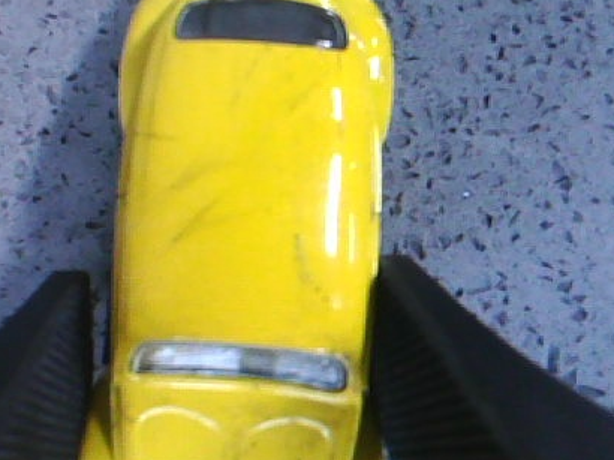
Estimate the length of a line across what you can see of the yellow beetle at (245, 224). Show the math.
Physical size ≈ 3.9 cm
Endpoints: (117, 223), (379, 227)
Size in the image = sqrt((379 - 117)^2 + (227 - 223)^2) = 262 px
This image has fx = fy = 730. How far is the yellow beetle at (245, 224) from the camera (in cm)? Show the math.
Depth = focal length * physical size / size in the image = 730 * 3.9 / 262 = 10.9 cm
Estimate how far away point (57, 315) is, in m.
0.099
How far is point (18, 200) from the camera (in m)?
0.146
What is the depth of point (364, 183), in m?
0.108
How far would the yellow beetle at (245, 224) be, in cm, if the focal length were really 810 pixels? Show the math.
Depth = focal length * physical size / size in the image = 810 * 3.9 / 262 = 12.1 cm
